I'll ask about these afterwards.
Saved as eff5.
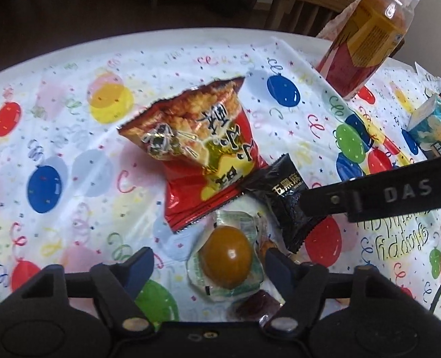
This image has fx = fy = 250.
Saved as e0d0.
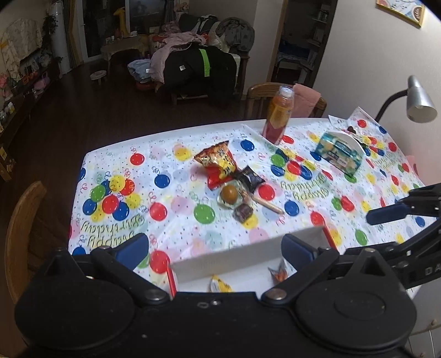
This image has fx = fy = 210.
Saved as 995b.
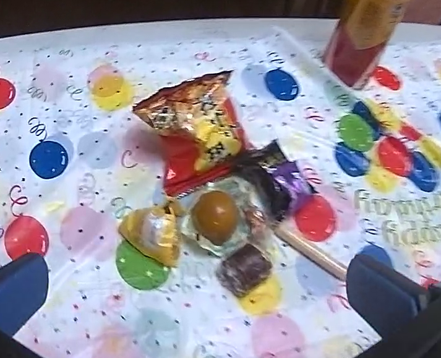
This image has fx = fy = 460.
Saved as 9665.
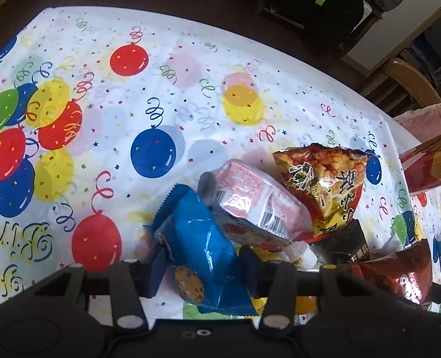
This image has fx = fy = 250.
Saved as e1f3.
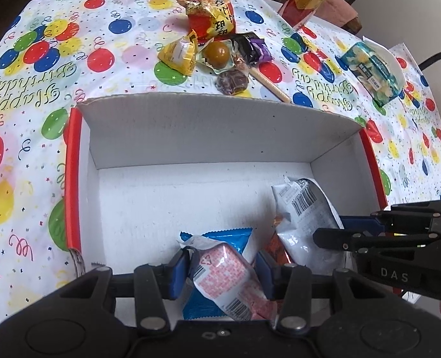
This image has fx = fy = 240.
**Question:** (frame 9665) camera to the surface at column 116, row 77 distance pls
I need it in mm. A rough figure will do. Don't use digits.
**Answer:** two hundred thirteen millimetres

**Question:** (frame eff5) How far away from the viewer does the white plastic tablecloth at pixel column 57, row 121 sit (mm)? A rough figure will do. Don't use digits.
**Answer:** two hundred ten millimetres

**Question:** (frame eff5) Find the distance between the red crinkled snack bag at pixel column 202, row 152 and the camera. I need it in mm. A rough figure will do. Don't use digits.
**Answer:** one hundred sixty-seven millimetres

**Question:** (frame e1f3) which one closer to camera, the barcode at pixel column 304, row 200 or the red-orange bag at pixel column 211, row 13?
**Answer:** the barcode

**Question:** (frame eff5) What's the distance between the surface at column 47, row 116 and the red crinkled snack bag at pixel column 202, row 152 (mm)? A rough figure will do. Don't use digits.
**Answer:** one hundred seventy-nine millimetres

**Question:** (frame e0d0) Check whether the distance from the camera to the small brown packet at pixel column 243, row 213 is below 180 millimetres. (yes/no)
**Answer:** no

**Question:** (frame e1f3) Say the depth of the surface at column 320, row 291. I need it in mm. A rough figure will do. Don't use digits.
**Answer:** eighty-four millimetres

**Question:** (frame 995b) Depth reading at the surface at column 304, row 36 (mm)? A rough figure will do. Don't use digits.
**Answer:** five hundred ninety-five millimetres

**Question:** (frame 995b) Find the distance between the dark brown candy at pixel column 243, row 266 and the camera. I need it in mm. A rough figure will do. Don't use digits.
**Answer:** three hundred sixty-eight millimetres

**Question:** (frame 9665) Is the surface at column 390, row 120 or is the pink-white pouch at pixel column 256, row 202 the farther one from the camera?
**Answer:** the surface at column 390, row 120

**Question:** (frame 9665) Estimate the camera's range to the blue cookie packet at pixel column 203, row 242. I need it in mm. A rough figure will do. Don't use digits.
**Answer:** one hundred thirty-four millimetres

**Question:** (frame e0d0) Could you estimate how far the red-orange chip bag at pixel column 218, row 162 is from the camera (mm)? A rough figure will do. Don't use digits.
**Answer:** four hundred seventy-seven millimetres

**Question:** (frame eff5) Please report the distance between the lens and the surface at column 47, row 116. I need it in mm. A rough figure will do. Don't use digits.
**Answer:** two hundred ten millimetres

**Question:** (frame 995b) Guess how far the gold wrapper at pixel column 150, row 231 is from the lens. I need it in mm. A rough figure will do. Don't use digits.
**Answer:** three hundred sixty-one millimetres

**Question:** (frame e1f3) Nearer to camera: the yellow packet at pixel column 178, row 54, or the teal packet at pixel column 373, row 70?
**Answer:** the yellow packet

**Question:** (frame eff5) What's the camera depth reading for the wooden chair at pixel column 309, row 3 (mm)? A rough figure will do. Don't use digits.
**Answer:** five hundred forty-nine millimetres

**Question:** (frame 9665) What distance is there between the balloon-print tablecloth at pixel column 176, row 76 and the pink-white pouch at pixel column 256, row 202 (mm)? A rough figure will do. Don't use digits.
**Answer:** one hundred sixty-three millimetres

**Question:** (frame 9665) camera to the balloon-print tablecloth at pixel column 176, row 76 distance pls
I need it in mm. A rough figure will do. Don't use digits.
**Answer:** two hundred thirty-five millimetres

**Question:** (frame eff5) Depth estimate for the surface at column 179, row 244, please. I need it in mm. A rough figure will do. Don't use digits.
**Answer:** one hundred ninety-one millimetres

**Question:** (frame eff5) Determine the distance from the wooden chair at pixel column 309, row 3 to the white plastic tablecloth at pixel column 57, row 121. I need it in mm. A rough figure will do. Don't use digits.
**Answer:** six hundred ninety millimetres

